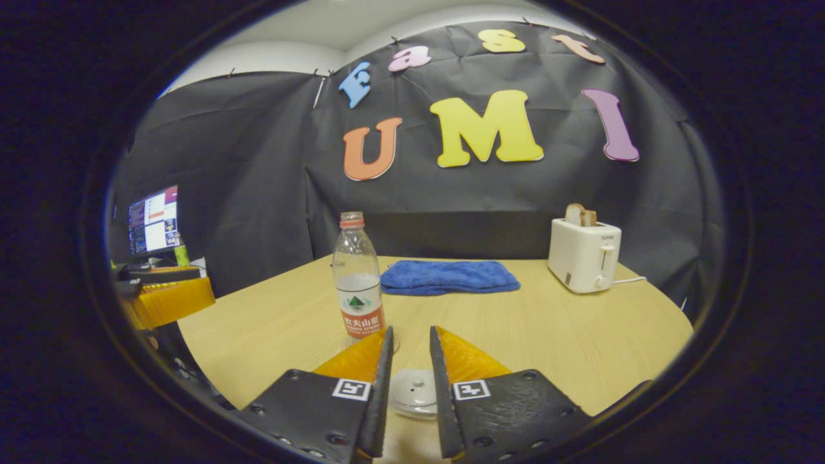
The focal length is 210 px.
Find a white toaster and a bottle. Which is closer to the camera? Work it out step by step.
White toaster: pixel (582, 258), depth ≈ 32.9 cm
Bottle: pixel (356, 272), depth ≈ 24.4 cm
Depths: 24.4 < 32.9
Closer to the camera: bottle
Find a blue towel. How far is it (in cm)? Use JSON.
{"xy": [414, 278], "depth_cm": 53.5}
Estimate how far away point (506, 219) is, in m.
0.603
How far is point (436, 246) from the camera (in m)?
0.761
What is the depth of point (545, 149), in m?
0.460
